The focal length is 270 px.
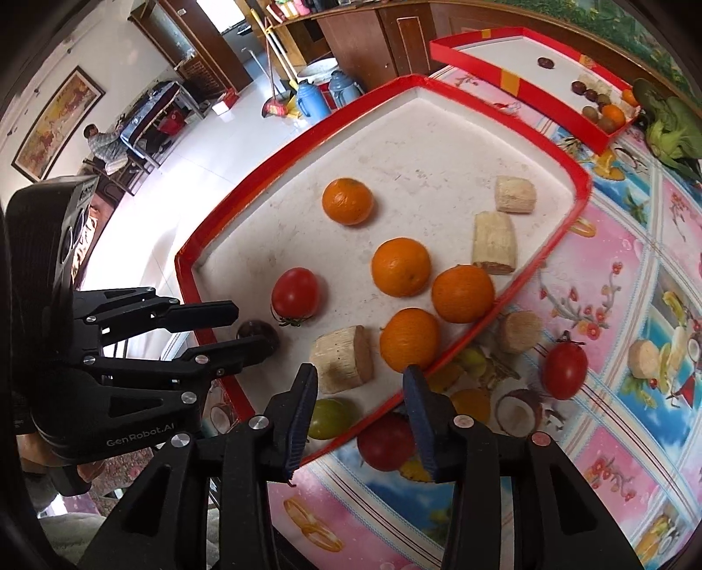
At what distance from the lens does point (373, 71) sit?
106.9 centimetres

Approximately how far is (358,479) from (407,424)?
55mm

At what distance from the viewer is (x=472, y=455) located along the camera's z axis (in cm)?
6.1

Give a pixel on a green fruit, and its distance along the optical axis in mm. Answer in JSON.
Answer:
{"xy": [329, 418], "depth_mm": 143}

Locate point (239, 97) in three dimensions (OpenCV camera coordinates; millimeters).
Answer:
(-1381, -2391, 2254)

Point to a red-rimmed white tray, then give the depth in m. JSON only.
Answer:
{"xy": [544, 148], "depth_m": 0.154}

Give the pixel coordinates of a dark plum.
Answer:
(259, 329)

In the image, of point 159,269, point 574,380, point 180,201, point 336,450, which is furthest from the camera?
point 180,201

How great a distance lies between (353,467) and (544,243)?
20.1 centimetres

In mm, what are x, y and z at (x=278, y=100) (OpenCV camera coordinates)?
(-638, -1610, 1652)

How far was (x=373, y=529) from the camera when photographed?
13.0cm

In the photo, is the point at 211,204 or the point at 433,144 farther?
the point at 211,204

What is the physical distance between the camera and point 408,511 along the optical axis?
0.428 feet

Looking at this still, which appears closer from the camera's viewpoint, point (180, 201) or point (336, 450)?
point (336, 450)

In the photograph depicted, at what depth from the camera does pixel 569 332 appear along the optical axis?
137 mm

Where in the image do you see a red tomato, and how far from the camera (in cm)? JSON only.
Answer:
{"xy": [563, 369], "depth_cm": 11.2}

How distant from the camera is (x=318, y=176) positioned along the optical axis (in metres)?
0.22

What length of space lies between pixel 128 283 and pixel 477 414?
2.57 meters

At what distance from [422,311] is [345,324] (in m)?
0.05

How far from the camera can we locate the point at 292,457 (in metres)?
0.07

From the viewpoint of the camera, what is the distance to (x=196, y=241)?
20.7cm
